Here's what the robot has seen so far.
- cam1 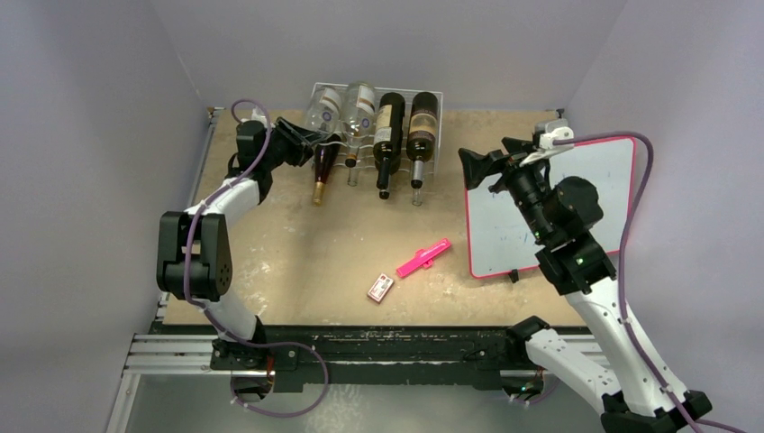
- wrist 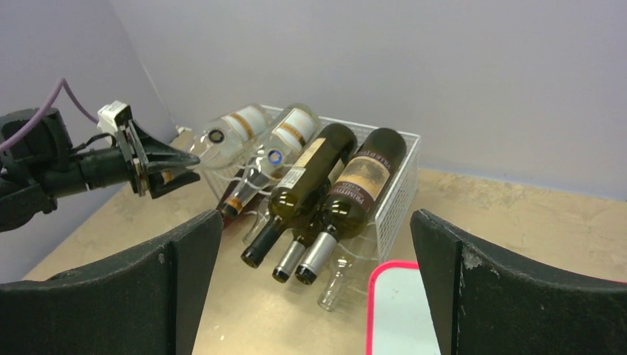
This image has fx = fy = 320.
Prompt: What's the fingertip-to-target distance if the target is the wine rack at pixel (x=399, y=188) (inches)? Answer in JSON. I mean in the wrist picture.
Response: {"result_in": 16}

